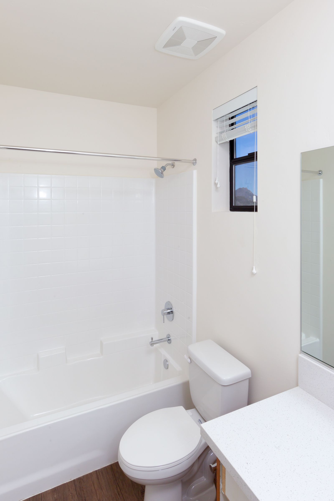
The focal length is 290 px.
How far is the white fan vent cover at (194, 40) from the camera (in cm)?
150.7
